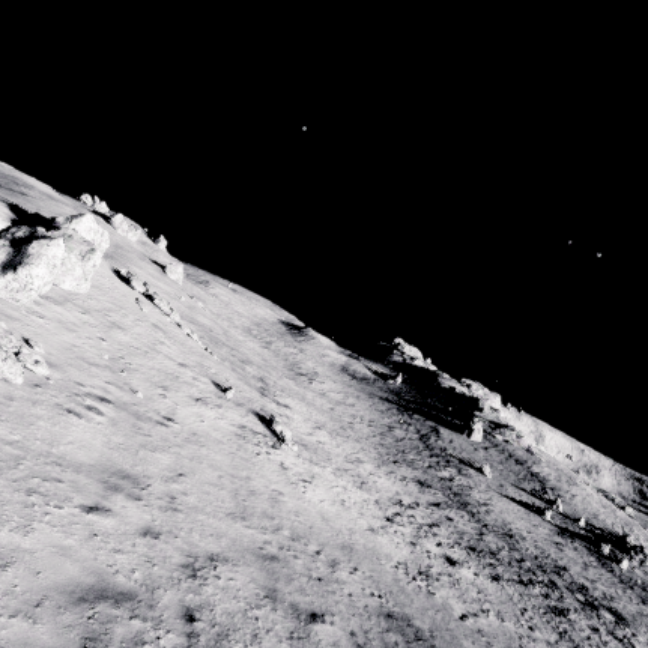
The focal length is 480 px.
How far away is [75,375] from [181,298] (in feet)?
131

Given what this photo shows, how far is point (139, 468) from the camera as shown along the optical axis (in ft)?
37.1

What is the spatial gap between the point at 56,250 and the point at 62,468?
9.08m

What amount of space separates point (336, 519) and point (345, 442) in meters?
20.3

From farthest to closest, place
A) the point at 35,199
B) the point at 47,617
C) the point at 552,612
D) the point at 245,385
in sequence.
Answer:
the point at 35,199
the point at 245,385
the point at 552,612
the point at 47,617

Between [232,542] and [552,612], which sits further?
[552,612]

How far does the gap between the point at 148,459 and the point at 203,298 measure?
6263 centimetres

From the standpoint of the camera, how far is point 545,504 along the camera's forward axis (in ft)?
193

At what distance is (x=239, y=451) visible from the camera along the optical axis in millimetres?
18295

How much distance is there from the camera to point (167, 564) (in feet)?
27.6

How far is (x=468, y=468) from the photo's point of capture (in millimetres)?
59833

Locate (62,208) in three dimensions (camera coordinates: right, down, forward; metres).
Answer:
(-31.66, -13.95, 55.16)

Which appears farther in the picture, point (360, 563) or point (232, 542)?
point (360, 563)

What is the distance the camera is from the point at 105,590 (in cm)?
665

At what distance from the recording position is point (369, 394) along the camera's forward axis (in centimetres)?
7968

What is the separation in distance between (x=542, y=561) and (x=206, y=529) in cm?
3067

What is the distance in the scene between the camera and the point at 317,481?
21.7 metres

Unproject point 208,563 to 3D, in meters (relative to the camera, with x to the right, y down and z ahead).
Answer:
(-2.31, 4.70, 9.50)

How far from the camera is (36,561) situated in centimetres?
622

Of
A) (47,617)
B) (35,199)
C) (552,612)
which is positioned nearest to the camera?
(47,617)

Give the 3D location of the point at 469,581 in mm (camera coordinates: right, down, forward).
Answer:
(6095, 10909, 21494)

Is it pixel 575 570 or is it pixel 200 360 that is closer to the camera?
pixel 200 360

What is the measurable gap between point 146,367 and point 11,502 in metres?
12.2
